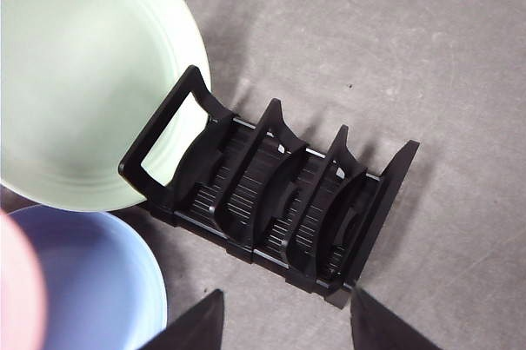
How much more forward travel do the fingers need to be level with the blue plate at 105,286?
~173 millimetres
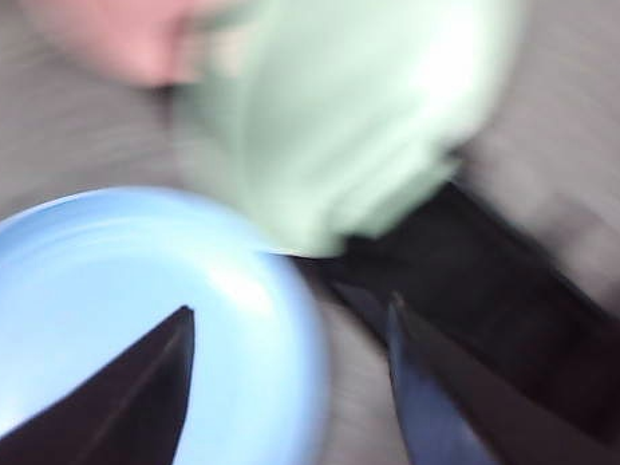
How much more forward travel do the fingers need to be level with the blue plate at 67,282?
~177 millimetres
